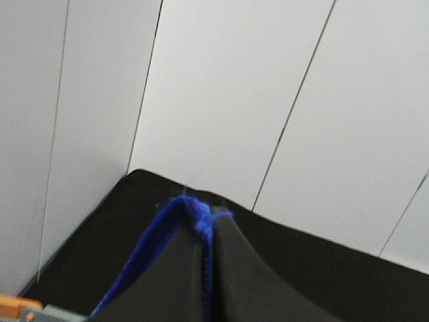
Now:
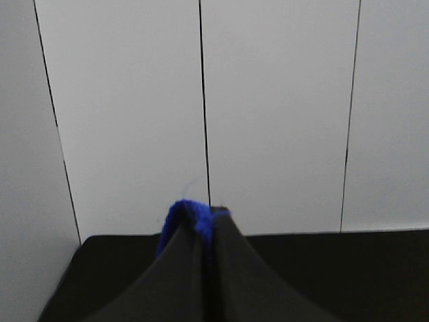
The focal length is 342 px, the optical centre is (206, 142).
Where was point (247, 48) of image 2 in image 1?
[372, 40]
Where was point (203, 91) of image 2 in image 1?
[308, 67]
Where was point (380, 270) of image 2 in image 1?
[412, 307]
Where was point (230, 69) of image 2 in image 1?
[346, 55]
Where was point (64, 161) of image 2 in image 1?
[143, 87]
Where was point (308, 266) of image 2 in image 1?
[342, 277]
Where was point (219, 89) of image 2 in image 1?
[325, 71]
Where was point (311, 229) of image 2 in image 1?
[350, 243]
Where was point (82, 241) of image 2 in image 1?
[128, 171]
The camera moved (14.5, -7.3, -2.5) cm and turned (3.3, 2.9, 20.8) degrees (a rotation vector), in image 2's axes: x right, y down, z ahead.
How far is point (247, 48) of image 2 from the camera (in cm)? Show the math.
Match in image 1: (372, 40)
Lens distortion: small
Corrected for the turn = (372, 40) rotated by (-3.3, -2.9, -20.8) degrees = (307, 16)
Shift in x = 307 - 247 = 60 px
Pixels from centre = 307 - 206 = 101 px
Depth = (focal length × move right - pixels from centre × move ahead) / shift = (342 × 14.5 - 101 × (-2.5)) / 60 = (4959 - (-252.5)) / 60 = 5211.5 / 60 = 86.9 cm
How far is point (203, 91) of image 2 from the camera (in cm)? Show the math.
Match in image 1: (308, 67)
Lens distortion: small
Corrected for the turn = (308, 67) rotated by (-3.3, -2.9, -20.8) degrees = (260, 60)
Shift in x = 260 - 203 = 57 px
Pixels from centre = 260 - 206 = 54 px
Depth = (focal length × move right - pixels from centre × move ahead) / shift = (342 × 14.5 - 54 × (-2.5)) / 57 = (4959 - (-135)) / 57 = 5094 / 57 = 89.4 cm
